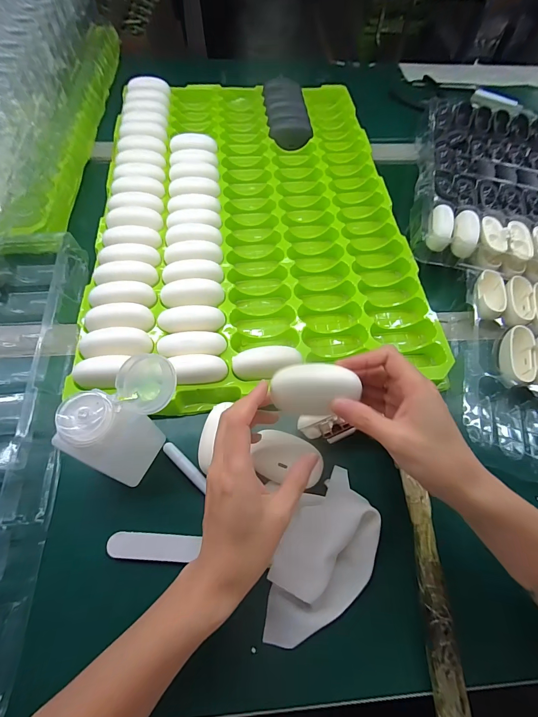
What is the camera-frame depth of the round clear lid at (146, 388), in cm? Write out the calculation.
Edges: (147, 353), (148, 415)
Real size across the view ≈ 4.5 cm
Size in the image = √((148 − 147)² + (415 − 353)²) = 62 px
Focal length ≈ 330 px
Distance from the camera = focal length × real size / size in the image = 330 × 4.5 / 62 = 24.0 cm
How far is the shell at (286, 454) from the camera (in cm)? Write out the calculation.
Edges: (252, 459), (323, 460)
Real size across the view ≈ 6.4 cm
Size in the image = √((323 − 252)² + (460 − 459)²) = 71 px
Distance from the camera = focal length × real size / size in the image = 330 × 6.4 / 71 = 29.7 cm
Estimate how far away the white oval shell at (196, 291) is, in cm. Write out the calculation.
Edges: (160, 293), (224, 292)
Real size across the view ≈ 7.0 cm
Size in the image = √((224 − 160)² + (293 − 292)²) = 64 px
Distance from the camera = focal length × real size / size in the image = 330 × 7.0 / 64 = 36.1 cm
